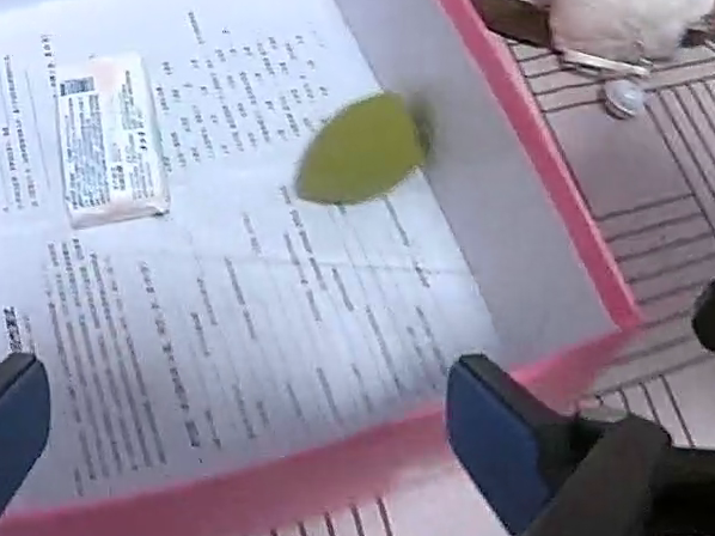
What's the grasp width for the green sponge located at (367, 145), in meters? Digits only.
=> 0.057
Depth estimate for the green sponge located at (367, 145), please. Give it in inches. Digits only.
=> 14.5
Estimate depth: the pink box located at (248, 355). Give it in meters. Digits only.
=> 0.345
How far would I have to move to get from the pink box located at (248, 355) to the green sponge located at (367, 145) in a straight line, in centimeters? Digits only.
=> 10.0
